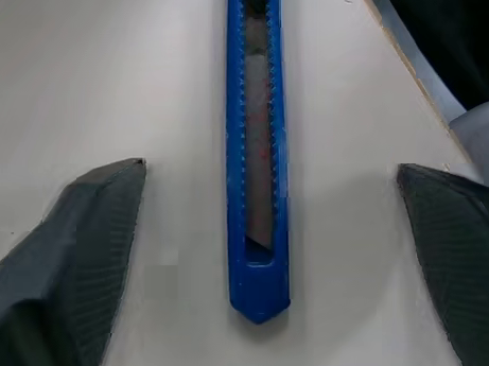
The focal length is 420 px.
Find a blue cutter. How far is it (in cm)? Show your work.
Pixel: (257, 129)
Opposite edges: (226, 108), (283, 107)
Size in pixels = sqrt((283 - 226)**2 + (108 - 107)**2) = 57 px
Real size ~ 1.4 cm
Depth = focal length * real size / size in pixels = 420 * 1.4 / 57 = 10.3 cm
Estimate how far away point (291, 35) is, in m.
0.11
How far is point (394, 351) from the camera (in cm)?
8.8
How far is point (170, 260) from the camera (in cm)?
9.5
